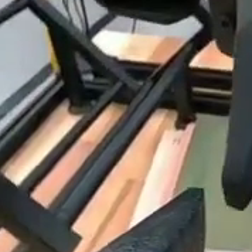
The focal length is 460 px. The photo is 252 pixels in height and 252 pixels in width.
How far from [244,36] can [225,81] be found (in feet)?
1.583

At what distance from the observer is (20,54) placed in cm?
236.3

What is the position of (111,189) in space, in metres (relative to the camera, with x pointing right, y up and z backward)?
(-0.012, -0.064, -0.483)

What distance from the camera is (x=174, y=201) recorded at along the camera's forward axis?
0.098 metres

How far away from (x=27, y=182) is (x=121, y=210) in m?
0.088

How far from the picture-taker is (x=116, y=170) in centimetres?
50.3

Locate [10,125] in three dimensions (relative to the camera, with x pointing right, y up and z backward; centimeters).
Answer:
(-12.3, 0.0, -56.2)

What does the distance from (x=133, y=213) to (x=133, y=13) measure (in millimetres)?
288

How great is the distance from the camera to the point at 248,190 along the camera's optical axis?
0.085 m

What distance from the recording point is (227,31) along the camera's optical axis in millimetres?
140

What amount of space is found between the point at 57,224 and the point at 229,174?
187 mm

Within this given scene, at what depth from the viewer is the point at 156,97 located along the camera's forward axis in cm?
39.6

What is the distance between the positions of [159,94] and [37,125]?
226 millimetres

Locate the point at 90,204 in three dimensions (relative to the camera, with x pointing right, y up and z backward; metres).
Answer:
(-0.032, -0.077, -0.470)

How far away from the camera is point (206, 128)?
0.486 m

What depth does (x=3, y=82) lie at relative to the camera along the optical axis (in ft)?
7.133

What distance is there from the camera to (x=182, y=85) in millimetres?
504
